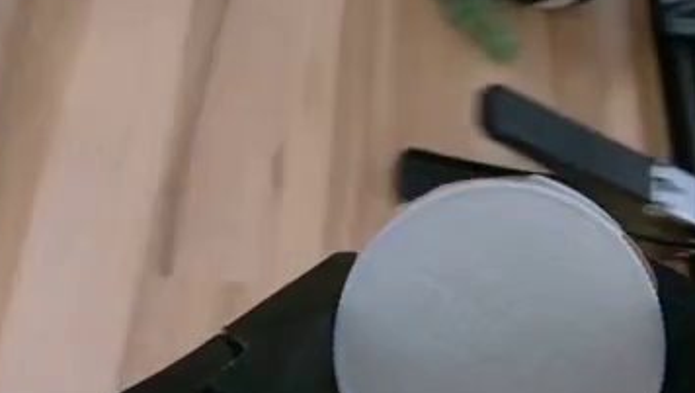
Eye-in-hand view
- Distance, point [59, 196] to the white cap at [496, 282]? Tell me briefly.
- The Euclidean distance from point [59, 196] to the white cap at [496, 282] measures 22.9 centimeters.
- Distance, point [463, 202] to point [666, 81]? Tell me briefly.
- The Euclidean distance from point [463, 202] to point [666, 81] measures 29.6 centimeters.
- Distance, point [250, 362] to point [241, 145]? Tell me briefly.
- The Euclidean distance from point [250, 362] to point [241, 145] measures 22.4 centimeters.
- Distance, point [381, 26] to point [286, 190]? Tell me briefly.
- The Euclidean distance from point [381, 26] to point [286, 190] measures 10.1 centimeters.
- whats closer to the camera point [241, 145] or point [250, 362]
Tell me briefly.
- Of point [241, 145] and point [250, 362], the shallower in depth is point [250, 362].
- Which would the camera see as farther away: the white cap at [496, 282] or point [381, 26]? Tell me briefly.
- Comparing point [381, 26] and the white cap at [496, 282], the more distant object is point [381, 26].
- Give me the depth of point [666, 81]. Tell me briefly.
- Point [666, 81] has a depth from the camera of 32.6 centimeters.
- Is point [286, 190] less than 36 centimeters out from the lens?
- Yes
